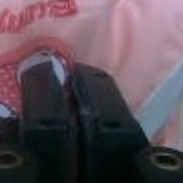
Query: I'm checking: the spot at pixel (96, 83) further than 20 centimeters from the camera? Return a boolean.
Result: false
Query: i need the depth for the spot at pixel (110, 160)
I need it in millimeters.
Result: I'd say 80 millimeters.
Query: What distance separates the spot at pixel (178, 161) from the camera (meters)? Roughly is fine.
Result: Depth: 0.08 meters.
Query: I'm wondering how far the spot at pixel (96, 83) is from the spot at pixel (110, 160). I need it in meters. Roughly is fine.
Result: About 0.02 meters, straight-line.
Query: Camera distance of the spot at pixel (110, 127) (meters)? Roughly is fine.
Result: It's about 0.08 meters away.
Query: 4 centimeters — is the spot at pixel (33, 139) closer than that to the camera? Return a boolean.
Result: false
